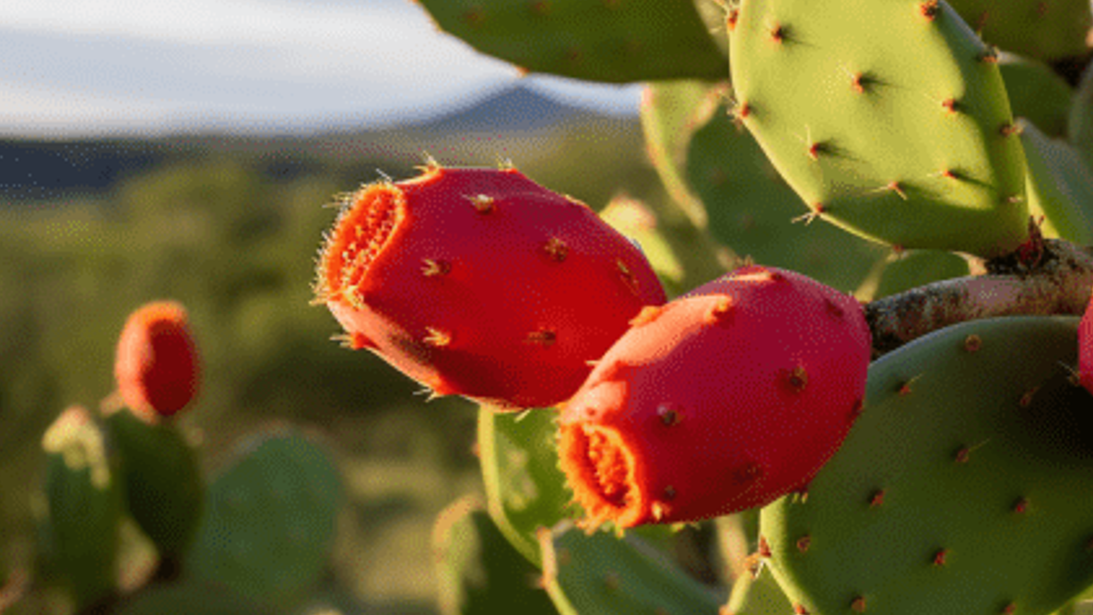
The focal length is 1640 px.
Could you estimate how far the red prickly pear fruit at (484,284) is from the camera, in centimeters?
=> 30.9 centimeters
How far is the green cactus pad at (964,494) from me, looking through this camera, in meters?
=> 0.391 meters
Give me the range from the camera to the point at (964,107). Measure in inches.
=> 15.6 inches
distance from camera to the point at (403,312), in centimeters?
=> 30.3 centimeters
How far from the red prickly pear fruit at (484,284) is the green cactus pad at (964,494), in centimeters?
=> 14.2 centimeters
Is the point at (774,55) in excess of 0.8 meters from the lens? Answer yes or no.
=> no
